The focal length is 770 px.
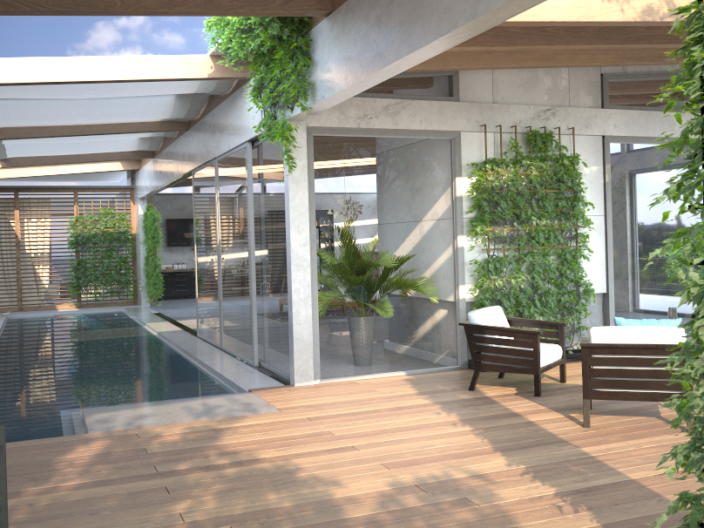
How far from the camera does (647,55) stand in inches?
351

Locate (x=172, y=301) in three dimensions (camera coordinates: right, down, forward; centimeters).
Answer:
(-490, 103, 2109)

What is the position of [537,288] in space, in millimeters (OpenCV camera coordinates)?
(2115, 283, 8832)

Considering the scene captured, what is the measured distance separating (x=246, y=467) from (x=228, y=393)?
308cm

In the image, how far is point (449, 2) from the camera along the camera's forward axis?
4679 mm

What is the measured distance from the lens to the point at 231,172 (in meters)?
10.2

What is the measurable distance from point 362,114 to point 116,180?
44.5ft

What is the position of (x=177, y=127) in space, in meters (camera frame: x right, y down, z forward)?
(-2.91, -2.27, 12.82)

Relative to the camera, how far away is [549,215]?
8.82 m

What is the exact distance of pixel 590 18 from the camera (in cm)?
647

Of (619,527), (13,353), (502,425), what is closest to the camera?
(619,527)

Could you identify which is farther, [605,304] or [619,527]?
[605,304]

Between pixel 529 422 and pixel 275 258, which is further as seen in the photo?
pixel 275 258

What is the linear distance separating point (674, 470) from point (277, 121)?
17.9 feet

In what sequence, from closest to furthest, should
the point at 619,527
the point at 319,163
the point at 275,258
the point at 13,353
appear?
the point at 619,527 < the point at 319,163 < the point at 275,258 < the point at 13,353

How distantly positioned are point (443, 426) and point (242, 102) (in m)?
5.13

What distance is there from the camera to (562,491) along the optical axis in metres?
4.40

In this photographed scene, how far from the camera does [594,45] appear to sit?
7.55 m

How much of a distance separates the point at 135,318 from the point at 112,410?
404 inches

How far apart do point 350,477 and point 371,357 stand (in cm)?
351

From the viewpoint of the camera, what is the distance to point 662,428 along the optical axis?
576cm

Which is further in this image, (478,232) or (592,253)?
(592,253)

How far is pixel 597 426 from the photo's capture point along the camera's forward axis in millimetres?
5870
